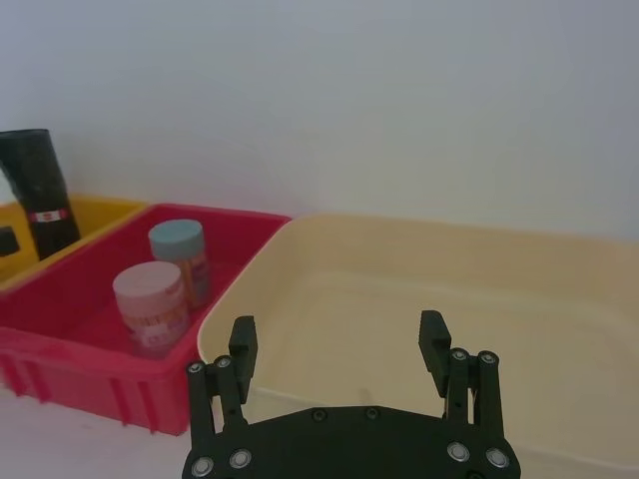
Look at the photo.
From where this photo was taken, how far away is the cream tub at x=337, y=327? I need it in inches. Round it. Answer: 14 inches
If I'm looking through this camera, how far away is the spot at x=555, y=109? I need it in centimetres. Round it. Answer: 30 centimetres
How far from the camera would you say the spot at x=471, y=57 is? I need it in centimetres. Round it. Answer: 30 centimetres
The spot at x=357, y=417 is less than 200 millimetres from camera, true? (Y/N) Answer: Y
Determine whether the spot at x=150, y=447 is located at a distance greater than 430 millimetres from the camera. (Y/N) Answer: N
